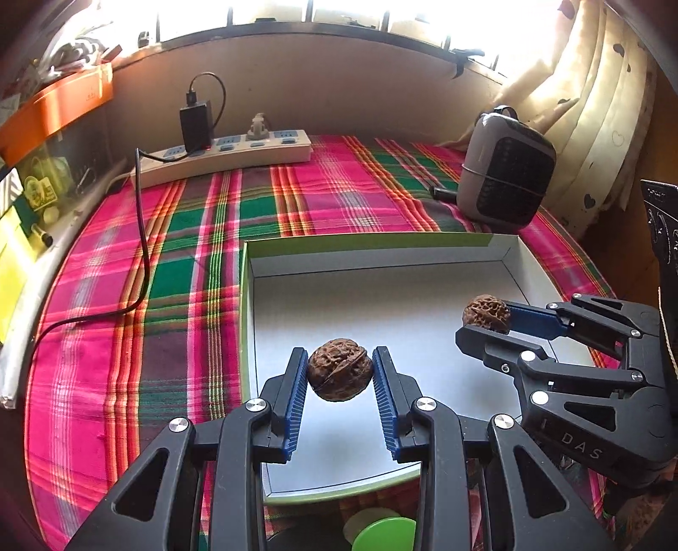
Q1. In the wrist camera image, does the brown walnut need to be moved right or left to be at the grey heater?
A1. right

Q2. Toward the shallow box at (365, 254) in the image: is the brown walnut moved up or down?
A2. up

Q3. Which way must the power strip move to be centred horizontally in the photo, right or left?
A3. right

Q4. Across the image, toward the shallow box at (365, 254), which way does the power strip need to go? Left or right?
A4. right

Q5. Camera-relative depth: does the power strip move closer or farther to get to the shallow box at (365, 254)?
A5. closer

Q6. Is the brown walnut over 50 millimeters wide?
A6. no

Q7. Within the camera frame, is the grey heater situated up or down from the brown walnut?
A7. up

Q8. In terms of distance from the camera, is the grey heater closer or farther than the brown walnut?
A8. farther

